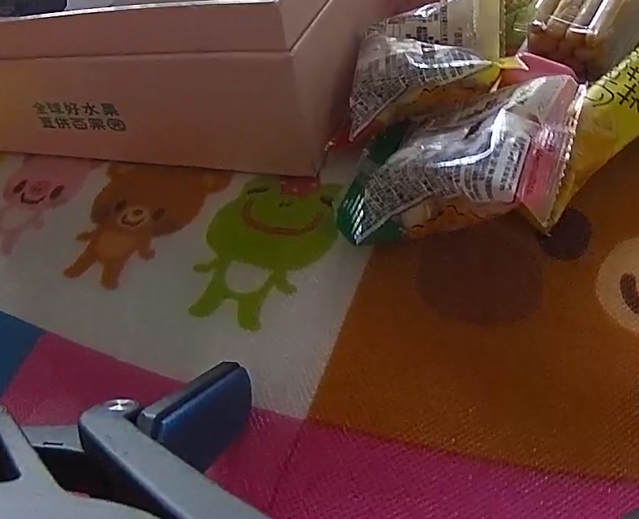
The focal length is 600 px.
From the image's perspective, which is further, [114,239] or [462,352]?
[114,239]

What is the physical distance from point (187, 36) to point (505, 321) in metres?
0.127

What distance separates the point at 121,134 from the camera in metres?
0.216

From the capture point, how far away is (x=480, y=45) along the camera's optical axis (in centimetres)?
19.8

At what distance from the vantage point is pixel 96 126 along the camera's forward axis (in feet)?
0.712

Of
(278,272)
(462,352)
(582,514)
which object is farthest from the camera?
(278,272)

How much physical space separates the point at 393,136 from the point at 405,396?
3.71 inches

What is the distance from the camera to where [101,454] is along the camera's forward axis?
8.3 centimetres

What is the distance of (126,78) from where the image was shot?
0.195 metres

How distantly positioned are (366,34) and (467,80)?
0.178 ft

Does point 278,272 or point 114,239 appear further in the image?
point 114,239

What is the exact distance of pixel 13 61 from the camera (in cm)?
20.3

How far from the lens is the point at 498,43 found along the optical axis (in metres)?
0.199

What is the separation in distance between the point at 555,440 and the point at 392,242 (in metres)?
0.077

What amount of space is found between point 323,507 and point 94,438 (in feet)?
0.217

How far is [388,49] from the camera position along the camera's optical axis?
7.99 inches

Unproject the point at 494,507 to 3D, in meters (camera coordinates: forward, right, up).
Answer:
(0.125, 0.037, -0.057)

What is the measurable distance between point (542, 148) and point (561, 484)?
0.088 metres

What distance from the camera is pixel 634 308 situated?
151 mm

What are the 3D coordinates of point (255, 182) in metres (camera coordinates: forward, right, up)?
(0.210, -0.023, 0.026)

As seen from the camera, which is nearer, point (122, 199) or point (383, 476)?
point (383, 476)

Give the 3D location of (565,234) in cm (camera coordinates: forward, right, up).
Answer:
(17.2, 7.4, 0.7)

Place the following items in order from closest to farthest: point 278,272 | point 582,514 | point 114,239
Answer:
point 582,514 < point 278,272 < point 114,239
